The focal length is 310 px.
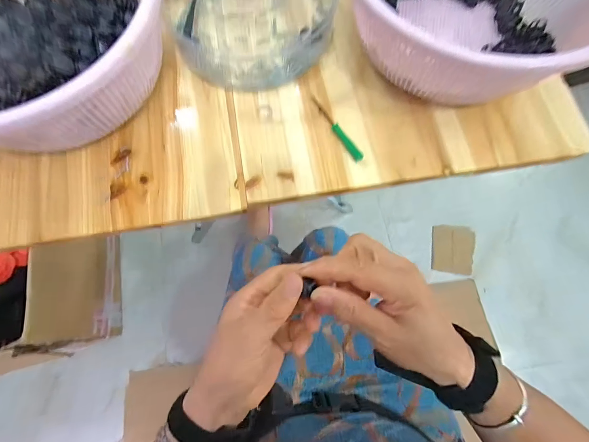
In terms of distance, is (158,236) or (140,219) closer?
(140,219)

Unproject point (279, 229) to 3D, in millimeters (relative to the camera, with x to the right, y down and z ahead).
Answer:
(-55, 31, 1108)

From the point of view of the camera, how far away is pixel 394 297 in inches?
8.61

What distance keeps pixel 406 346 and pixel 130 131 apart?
346 millimetres

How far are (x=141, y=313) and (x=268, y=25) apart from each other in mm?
1008

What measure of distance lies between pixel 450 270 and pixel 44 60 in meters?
1.172

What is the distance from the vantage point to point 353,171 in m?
0.323

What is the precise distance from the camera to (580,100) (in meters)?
1.408

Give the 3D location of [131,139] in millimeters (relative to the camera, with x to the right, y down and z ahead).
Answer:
(-181, -91, 340)

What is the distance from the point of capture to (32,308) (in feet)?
2.164

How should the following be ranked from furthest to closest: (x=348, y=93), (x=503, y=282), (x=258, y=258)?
(x=503, y=282) > (x=258, y=258) > (x=348, y=93)

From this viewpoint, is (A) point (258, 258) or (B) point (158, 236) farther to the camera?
(B) point (158, 236)

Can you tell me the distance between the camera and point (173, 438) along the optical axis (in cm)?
23.7

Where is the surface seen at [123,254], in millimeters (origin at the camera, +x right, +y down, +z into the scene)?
(-602, 118, 1076)

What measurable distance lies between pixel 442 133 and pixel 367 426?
32.0 cm

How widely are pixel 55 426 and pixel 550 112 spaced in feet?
4.571

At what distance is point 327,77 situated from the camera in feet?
1.184

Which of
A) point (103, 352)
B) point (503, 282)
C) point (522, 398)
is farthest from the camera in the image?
point (503, 282)

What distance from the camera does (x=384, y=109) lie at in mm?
344

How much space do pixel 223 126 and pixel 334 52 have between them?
164 mm

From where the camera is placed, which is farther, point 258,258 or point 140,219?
point 258,258

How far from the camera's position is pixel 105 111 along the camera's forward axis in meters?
0.290

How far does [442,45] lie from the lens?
1.210 ft
